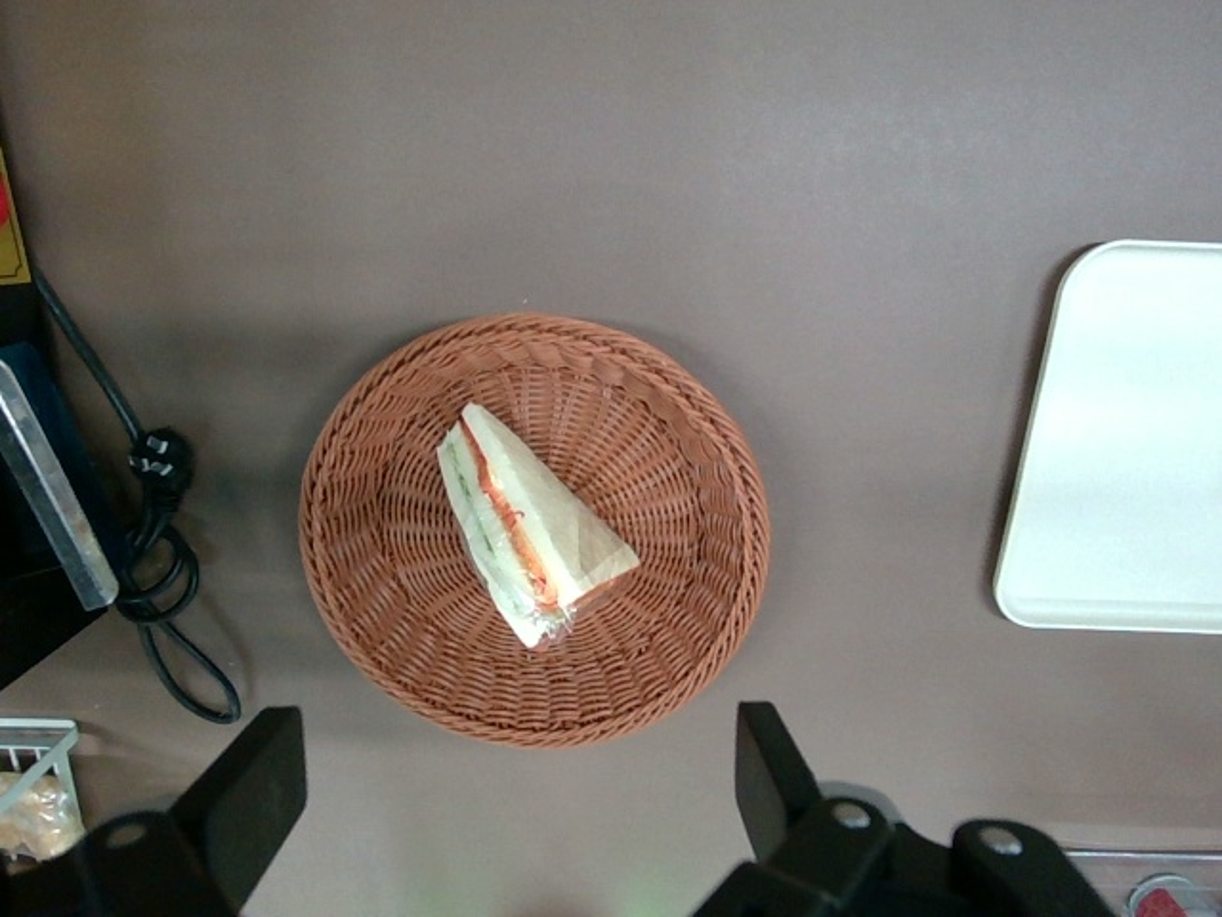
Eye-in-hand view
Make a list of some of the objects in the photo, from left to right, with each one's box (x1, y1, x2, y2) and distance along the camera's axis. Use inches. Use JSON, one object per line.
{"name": "packaged bread", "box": [0, 772, 84, 860], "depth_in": 21.5}
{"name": "black power cord", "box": [34, 269, 241, 724], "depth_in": 18.8}
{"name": "brown wicker basket", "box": [300, 315, 769, 747], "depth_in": 18.9}
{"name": "wrapped sandwich", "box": [437, 403, 640, 648], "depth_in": 15.8}
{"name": "white tray", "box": [995, 241, 1222, 632], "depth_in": 20.1}

